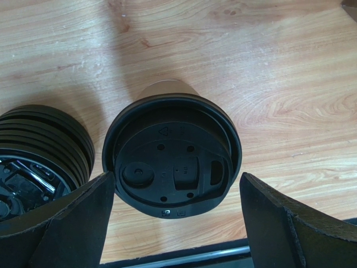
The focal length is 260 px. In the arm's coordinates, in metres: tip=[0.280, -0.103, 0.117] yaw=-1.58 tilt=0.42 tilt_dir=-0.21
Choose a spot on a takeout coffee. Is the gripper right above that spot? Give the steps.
Takeout coffee: pixel (171, 161)
Going straight down, the gripper lands at: (177, 179)
Offset right in the picture ≈ -0.003 m
Offset up in the picture ≈ 0.013 m
Picture right, in the arm's axes = (cos(yaw), sin(yaw)) = (cos(-1.58), sin(-1.58)) = (-0.009, -1.000)
Picture up, in the arm's axes = (-sin(yaw), cos(yaw)) = (1.000, -0.009)
Move = offset right × picture right + offset up × picture up = -0.003 × (-0.009, -1.000) + 0.013 × (1.000, -0.009) = (0.013, 0.003) m
Target = tip + move = (0.280, -0.103) + (0.013, 0.003) = (0.293, -0.100) m
Length of the move = √(0.013² + 0.003²) = 0.013 m
Lined up (within 0.02 m)? 0.013 < 0.02, so yes
